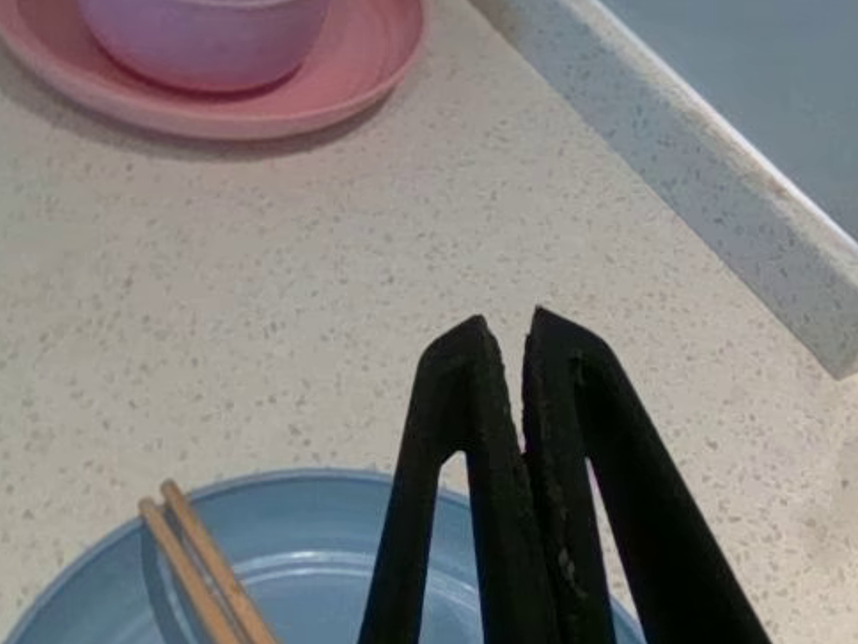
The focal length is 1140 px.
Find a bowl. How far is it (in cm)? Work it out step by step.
Position in the image: (215, 47)
Opposite edges: (77, 0), (318, 35)
Size in pixels = √((318 - 77)² + (35 - 0)²) = 244 px
True size ≈ 9.6 cm
Distance = focal length × true size / size in pixels = 1140 × 9.6 / 244 = 44.9 cm
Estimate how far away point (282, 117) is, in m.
0.461
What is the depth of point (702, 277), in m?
0.490
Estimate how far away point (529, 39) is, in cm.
55.3
